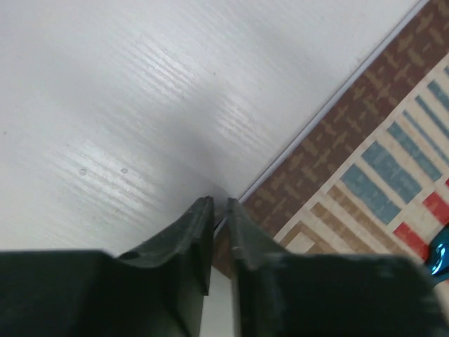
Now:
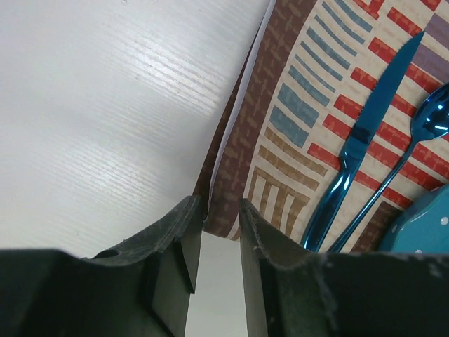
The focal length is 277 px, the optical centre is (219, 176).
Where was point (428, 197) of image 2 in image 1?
out of view
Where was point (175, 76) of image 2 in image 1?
hidden
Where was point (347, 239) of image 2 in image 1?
out of view
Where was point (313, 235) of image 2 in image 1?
out of view
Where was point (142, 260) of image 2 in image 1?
on the gripper
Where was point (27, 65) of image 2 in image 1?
out of view
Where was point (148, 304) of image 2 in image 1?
on the gripper
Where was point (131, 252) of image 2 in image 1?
on the gripper
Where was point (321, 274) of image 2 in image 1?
on the gripper
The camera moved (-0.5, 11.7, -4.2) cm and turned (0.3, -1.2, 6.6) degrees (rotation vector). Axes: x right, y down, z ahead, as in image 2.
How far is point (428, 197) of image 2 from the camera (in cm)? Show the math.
Match in image 1: out of view, so can't triangulate
Depth ≈ 22.2 cm
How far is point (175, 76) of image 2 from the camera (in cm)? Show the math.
Match in image 1: hidden, so can't triangulate
Depth ≈ 19.3 cm
